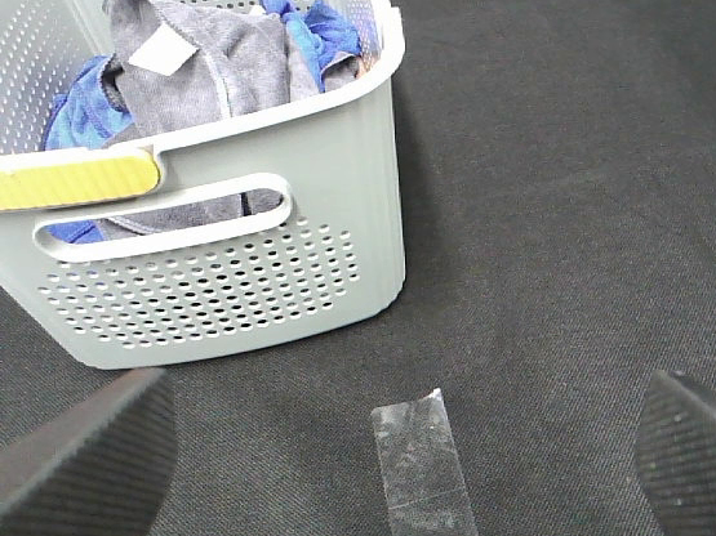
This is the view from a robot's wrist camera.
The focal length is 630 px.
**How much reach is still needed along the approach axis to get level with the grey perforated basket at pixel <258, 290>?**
~9.2in

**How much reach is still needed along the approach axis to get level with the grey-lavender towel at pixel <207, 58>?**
~13.2in

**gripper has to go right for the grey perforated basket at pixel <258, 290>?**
no

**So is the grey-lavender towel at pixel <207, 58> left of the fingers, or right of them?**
left

